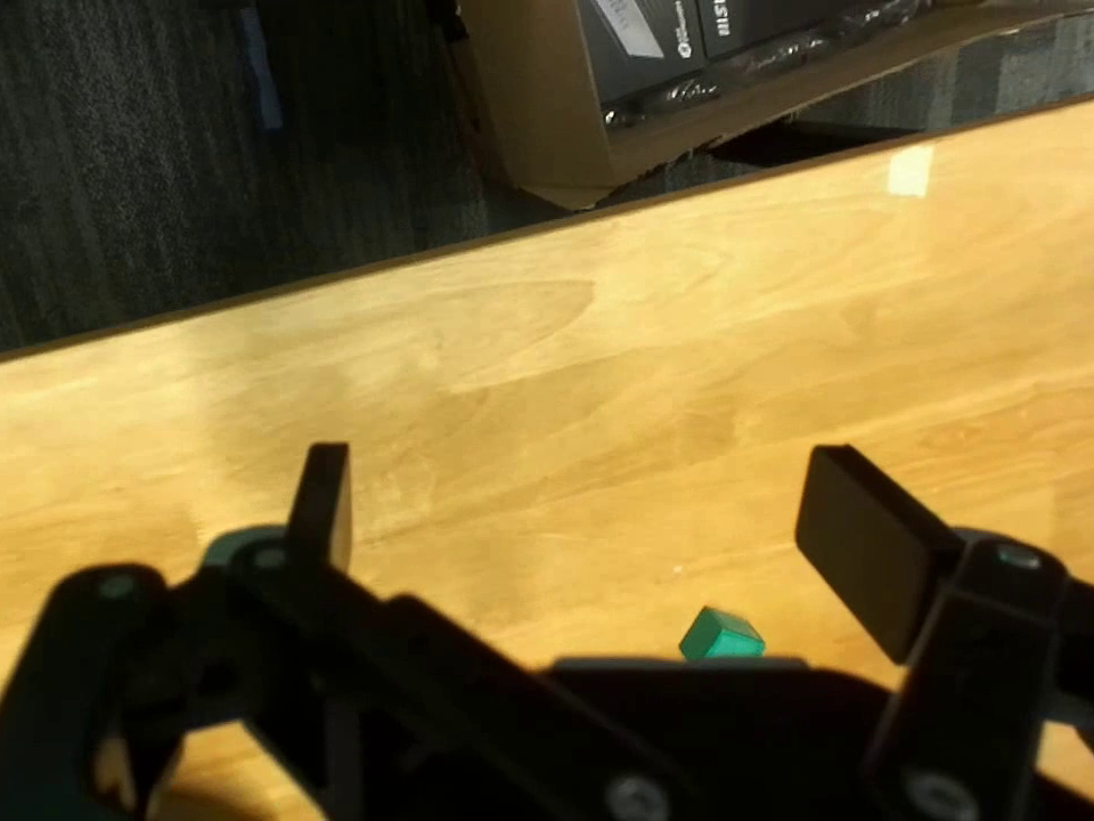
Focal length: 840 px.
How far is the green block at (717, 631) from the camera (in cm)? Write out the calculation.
Physical size: about 4.1 cm
Endpoints: (687, 633), (755, 630)
Size in the image = sqrt((755 - 687)^2 + (633 - 630)^2) = 68 px
Depth = focal length * physical size / size in the image = 840 * 4.1 / 68 = 50.6 cm
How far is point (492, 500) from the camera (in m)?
0.46
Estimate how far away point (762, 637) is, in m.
0.54
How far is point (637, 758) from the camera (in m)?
0.07
